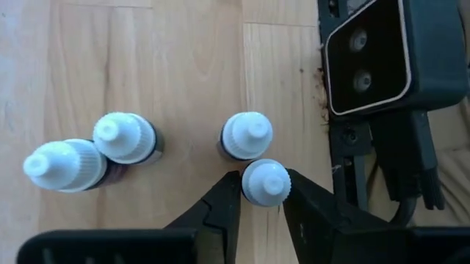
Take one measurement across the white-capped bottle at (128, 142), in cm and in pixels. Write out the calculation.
Real size: about 1.7 cm
Opposite edges: (128, 113), (128, 163)
Size in the image = 163 - 113 = 50 px
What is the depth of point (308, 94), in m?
0.128
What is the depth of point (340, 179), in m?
0.127
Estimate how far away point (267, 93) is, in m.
0.125
